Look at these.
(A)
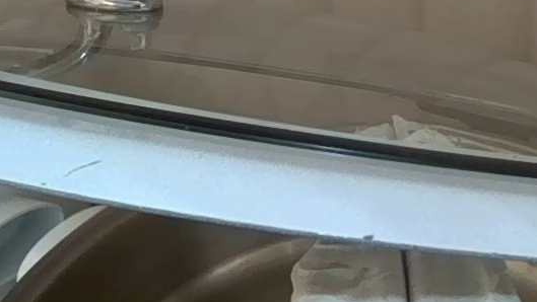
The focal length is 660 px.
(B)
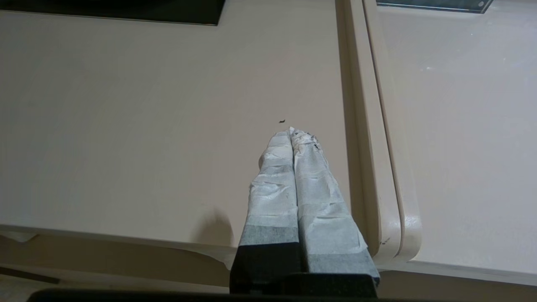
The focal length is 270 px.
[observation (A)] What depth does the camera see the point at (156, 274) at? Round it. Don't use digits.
Forty centimetres

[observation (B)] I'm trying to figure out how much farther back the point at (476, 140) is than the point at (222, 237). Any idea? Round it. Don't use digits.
Five centimetres

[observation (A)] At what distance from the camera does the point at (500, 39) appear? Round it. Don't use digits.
Forty-two centimetres

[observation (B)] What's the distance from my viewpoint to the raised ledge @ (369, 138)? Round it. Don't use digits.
Twenty-five centimetres

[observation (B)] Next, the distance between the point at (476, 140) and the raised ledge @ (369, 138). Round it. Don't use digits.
Twelve centimetres

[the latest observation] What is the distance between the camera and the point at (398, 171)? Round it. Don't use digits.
Twenty-three centimetres

